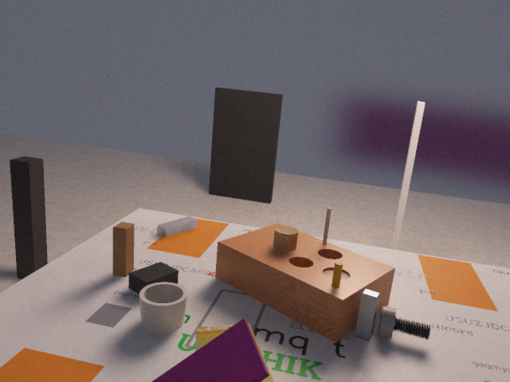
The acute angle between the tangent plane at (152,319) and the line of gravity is 5 degrees.
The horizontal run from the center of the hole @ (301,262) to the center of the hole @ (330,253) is 1.9 inches.
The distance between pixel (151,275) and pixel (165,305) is 3.5 inches.
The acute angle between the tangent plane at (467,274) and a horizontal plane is 0 degrees.
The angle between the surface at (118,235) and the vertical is 0 degrees.
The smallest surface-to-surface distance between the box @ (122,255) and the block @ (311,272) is 4.0 inches.
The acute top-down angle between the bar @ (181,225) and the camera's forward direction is 37 degrees.
